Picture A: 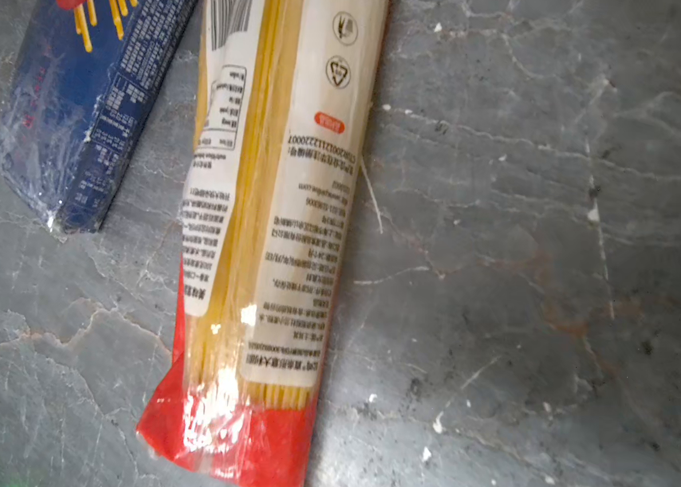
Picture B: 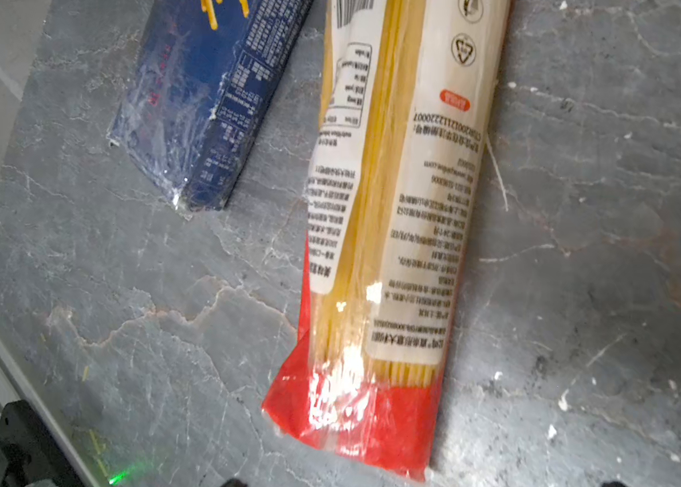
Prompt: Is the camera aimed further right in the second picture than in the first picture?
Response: No

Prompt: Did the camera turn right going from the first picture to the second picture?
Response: No

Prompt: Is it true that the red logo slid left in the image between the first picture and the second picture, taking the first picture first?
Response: No

